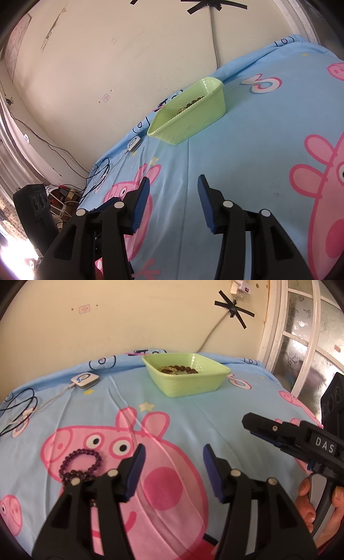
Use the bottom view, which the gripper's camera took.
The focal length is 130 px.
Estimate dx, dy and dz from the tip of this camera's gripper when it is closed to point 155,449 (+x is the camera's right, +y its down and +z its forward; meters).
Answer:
(-0.023, 0.005, 0.034)

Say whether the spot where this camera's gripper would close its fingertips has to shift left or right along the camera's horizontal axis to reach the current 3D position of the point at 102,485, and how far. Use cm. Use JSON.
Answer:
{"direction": "left", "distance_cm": 4.1}

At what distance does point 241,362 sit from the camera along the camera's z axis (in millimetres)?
473

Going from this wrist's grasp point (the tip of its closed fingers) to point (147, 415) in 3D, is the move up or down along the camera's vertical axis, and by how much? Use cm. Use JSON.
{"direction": "up", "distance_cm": 3.6}

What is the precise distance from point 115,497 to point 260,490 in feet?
0.285

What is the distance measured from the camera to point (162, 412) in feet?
0.721

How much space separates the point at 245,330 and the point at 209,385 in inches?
16.71

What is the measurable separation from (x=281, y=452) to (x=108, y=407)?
1.034 feet

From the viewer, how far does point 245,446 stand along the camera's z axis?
0.174m

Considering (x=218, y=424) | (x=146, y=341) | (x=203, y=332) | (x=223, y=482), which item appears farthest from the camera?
(x=203, y=332)

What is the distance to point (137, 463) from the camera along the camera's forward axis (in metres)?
0.091

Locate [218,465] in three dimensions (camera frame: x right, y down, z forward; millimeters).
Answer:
(31, 34, 85)

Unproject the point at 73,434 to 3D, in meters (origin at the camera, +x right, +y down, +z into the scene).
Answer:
(-0.156, 0.026, 0.164)

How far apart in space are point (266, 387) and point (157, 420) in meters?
0.387

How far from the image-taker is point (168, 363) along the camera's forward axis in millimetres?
353

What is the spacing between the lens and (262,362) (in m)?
0.535

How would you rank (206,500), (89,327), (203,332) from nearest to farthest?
(206,500) < (89,327) < (203,332)

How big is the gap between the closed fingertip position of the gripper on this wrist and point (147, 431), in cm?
6.7

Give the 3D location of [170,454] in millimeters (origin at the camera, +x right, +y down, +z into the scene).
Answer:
(-4, 45, 160)

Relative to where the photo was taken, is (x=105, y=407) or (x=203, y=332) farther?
(x=203, y=332)

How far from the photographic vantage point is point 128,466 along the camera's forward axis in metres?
0.082

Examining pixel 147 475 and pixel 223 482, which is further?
pixel 147 475

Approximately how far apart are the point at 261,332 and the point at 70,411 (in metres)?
0.803

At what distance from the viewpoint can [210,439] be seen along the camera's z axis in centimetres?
18.3

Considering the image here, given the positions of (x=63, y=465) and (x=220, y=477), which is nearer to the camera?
(x=220, y=477)

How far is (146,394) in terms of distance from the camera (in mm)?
260

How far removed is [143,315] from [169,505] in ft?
1.418
